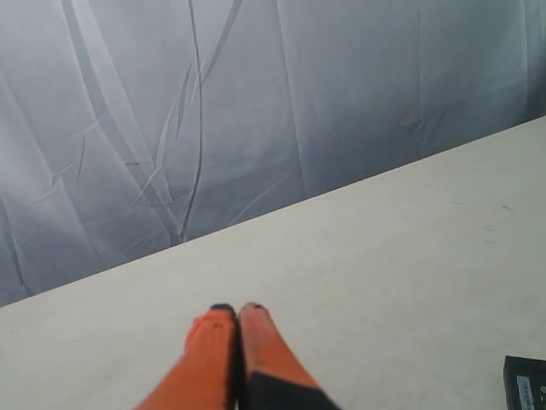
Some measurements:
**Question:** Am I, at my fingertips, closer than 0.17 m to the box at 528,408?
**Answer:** No.

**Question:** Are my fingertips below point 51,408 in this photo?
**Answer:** No.

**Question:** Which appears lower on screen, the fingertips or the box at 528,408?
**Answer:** The box at 528,408.

